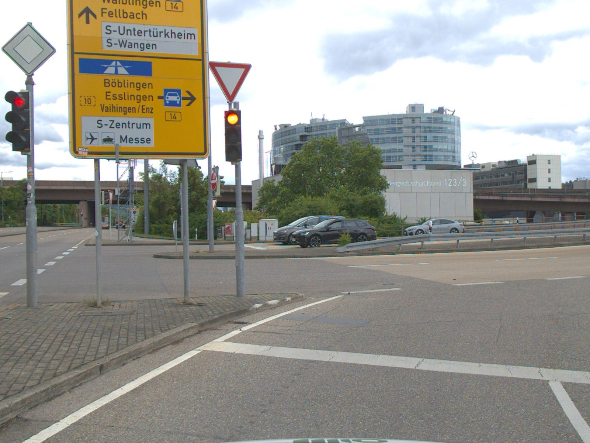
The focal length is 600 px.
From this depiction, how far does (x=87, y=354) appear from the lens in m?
6.15

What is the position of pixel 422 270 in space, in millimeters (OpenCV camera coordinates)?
(3795, 1396, 17704)

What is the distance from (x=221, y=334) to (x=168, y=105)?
4203mm

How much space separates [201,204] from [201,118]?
47516mm

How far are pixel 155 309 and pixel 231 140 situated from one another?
10.6ft

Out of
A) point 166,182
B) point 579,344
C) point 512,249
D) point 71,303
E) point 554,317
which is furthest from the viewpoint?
point 166,182

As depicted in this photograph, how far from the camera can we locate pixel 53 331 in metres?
7.48

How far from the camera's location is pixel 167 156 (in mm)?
10109

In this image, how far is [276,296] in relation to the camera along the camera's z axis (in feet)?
37.1

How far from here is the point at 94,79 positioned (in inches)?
388

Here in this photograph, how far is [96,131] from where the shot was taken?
9795 mm

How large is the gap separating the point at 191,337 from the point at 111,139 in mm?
4000

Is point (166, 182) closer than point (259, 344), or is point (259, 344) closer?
point (259, 344)

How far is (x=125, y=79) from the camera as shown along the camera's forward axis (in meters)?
10.0

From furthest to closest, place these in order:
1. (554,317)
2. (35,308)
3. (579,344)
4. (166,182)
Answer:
(166,182) > (35,308) > (554,317) > (579,344)

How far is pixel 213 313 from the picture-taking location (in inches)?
349

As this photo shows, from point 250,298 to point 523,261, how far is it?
13.4 m

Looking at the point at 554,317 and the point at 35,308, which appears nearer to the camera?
the point at 554,317

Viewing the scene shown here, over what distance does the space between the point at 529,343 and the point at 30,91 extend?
326 inches

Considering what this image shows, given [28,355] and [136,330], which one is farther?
[136,330]

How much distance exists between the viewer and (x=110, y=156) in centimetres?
983

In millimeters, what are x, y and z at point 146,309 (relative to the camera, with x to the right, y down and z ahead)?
(-2381, 1349, 9618)

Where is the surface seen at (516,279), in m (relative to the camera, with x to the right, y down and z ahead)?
(5.65, 1.41, 15.11)
